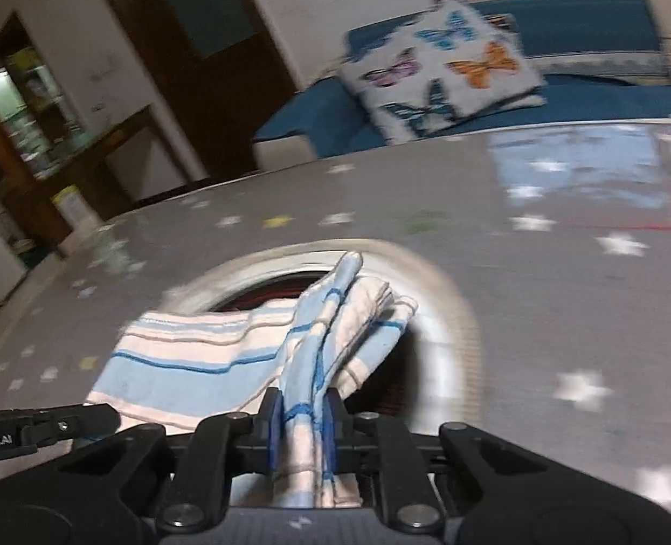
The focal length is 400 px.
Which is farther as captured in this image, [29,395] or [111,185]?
[111,185]

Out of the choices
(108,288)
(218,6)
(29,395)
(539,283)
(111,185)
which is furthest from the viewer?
(111,185)

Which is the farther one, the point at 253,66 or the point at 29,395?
the point at 253,66

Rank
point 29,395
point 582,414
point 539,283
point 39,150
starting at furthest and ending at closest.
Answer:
point 39,150 > point 29,395 > point 539,283 > point 582,414

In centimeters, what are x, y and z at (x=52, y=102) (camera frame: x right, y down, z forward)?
(-226.1, -145.9, 247.9)

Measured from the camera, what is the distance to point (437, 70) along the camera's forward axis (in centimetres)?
118.8

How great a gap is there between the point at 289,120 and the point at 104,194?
2.02m

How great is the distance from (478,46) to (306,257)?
1223mm

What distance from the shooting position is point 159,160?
7.969ft

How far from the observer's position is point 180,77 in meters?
2.12

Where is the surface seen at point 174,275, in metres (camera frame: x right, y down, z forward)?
(-0.169, 0.001, 0.403)

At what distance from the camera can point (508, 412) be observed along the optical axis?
0.17 m

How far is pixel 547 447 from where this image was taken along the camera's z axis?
0.490 ft

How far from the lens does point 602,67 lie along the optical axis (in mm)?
1161

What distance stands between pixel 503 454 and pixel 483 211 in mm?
252

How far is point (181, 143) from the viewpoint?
2295 mm

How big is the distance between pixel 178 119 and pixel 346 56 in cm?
114.3

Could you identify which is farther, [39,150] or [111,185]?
[39,150]

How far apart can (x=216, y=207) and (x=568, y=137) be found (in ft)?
1.40

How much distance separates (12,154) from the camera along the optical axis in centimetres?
301.7

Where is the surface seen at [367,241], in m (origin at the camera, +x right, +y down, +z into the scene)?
(0.026, -0.025, 0.322)

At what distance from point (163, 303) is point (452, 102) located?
1137 millimetres

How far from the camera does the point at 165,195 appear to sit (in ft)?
8.69
